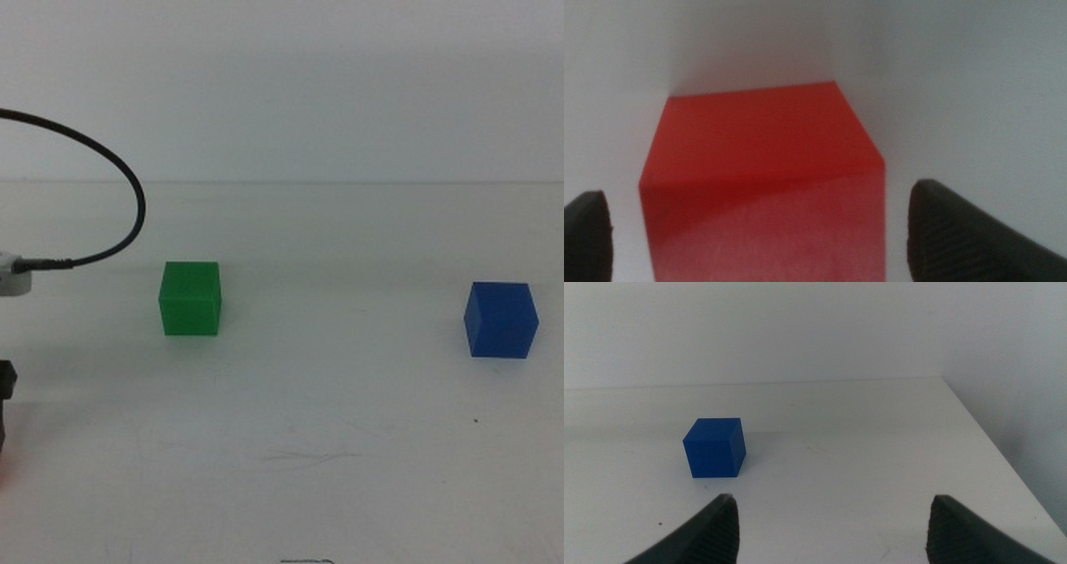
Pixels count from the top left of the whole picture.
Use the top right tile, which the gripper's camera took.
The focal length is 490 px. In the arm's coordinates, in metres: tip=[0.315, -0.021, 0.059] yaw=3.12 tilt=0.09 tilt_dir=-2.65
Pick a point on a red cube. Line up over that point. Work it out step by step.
Red cube: at (764, 187)
Going straight down, the gripper lands at: (764, 227)
Gap right in the picture ≈ -0.001 m
Gap up in the picture ≈ 0.021 m
Picture right, in the arm's axes = (cos(yaw), sin(yaw)) = (cos(3.12), sin(3.12)) = (-1.000, 0.022)
Picture up, in the arm's axes = (-sin(yaw), cos(yaw)) = (-0.022, -1.000)
Move = gap right × picture right + gap up × picture up = -0.001 × (-1.000, 0.022) + 0.021 × (-0.022, -1.000) = (0.001, -0.021) m
New position = tip + move = (0.315, -0.021) + (0.001, -0.021) = (0.316, -0.042) m
Length of the move = √(0.001² + (-0.021)²) = 0.021 m
Lined up to begin with (within 0.02 m)? 0.021 ≥ 0.02, so no
